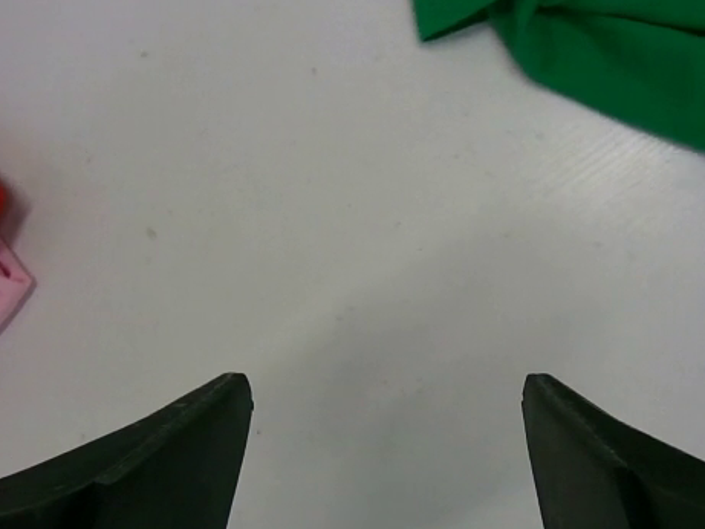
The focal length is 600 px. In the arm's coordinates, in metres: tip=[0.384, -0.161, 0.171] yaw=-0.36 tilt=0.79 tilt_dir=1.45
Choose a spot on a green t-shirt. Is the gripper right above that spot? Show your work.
Green t-shirt: pixel (679, 37)
Where the gripper would land: (473, 313)
Error right in the image ≈ 0.093 m
Error up in the image ≈ 0.126 m
Image right, in the arm's axes = (cos(yaw), sin(yaw)) = (cos(-0.36), sin(-0.36)) = (0.936, -0.352)
Image up, in the arm's axes = (-sin(yaw), cos(yaw)) = (0.352, 0.936)
Move = error right * image right + error up * image up = 0.093 * (0.936, -0.352) + 0.126 * (0.352, 0.936) = (0.131, 0.085) m
New position = tip + move = (0.384, -0.161) + (0.131, 0.085) = (0.515, -0.076) m
Distance to move = sqrt(0.131^2 + 0.085^2) = 0.156 m
Lined up (within 0.02 m)? 0.156 >= 0.02, so no
